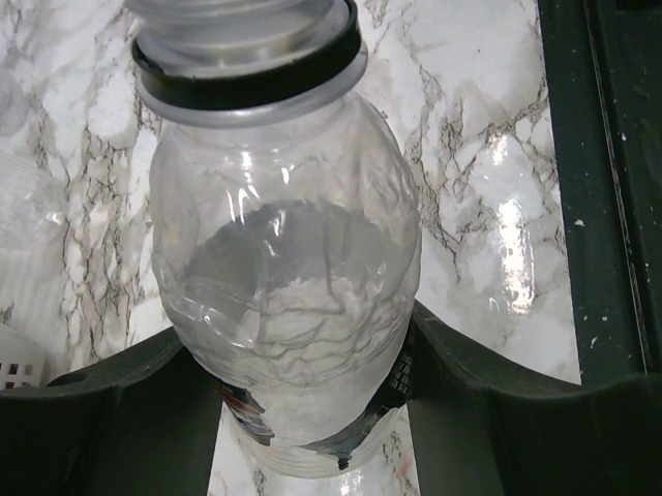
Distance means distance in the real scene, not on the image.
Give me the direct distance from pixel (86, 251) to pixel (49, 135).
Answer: 12.3 centimeters
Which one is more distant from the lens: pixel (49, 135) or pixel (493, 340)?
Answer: pixel (49, 135)
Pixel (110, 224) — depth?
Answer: 29.9 centimeters
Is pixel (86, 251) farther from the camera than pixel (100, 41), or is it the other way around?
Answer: pixel (100, 41)
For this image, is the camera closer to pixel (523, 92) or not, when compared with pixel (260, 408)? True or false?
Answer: false
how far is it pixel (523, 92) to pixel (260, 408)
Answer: 26.7 centimeters
